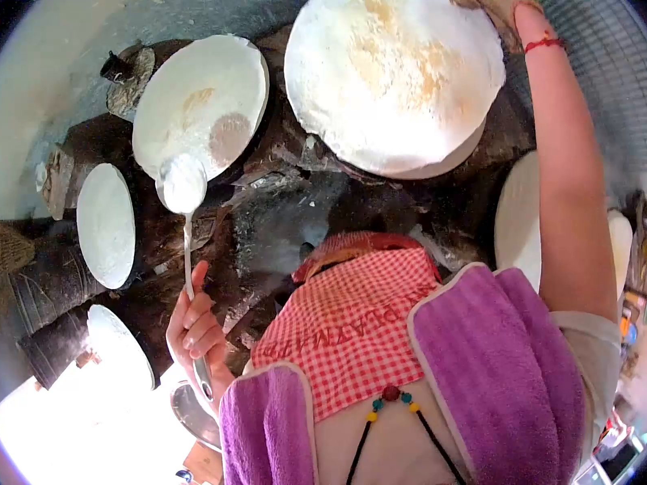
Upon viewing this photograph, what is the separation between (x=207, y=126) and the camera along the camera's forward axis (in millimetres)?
436

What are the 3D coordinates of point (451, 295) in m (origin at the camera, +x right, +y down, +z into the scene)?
(0.123, 0.052, 0.213)

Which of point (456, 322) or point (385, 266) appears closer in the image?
point (456, 322)

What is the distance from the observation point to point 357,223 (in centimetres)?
131.1

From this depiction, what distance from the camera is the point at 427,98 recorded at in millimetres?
324

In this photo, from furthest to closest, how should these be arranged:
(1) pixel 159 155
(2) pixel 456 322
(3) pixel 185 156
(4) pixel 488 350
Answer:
(1) pixel 159 155 → (3) pixel 185 156 → (2) pixel 456 322 → (4) pixel 488 350

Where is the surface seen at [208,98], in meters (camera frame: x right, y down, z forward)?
(-0.247, -0.305, 0.422)

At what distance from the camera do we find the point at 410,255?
0.958 feet

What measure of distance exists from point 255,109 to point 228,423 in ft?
1.64

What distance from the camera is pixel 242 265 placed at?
4.471 ft

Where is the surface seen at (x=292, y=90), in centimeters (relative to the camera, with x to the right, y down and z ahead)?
(-6.2, -29.5, 41.6)

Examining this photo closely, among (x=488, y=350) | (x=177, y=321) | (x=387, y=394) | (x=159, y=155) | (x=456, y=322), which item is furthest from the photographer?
(x=159, y=155)

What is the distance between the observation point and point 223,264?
1.27 m

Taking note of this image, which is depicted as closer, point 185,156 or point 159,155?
point 185,156

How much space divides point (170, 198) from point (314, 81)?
32.6cm

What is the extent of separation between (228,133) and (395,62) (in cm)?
34.1

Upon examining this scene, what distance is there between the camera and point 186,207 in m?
0.35

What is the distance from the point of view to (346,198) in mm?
1281

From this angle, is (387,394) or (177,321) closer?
(387,394)

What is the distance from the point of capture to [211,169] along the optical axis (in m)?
0.46

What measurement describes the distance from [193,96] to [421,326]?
59.3 cm

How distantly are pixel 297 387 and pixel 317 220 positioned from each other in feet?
3.78

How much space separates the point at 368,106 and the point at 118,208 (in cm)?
65.3
